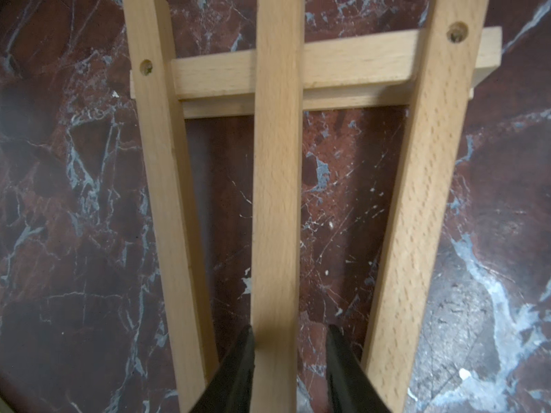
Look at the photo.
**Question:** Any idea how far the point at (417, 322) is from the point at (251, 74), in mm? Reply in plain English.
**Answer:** The 3D distance between the point at (417, 322) and the point at (251, 74) comes to 131 mm.

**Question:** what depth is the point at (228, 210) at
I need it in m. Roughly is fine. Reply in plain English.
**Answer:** Along the camera's viewing axis, the point at (228, 210) is 0.15 m out.

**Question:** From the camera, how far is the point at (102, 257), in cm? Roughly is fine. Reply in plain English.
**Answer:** The point at (102, 257) is at a depth of 17 cm.

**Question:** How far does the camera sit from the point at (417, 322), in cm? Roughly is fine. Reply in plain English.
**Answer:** Along the camera's viewing axis, the point at (417, 322) is 9 cm out.

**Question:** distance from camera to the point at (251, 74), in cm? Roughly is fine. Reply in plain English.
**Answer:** From where the picture was taken, the point at (251, 74) is about 12 cm away.

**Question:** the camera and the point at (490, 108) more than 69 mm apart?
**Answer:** Yes

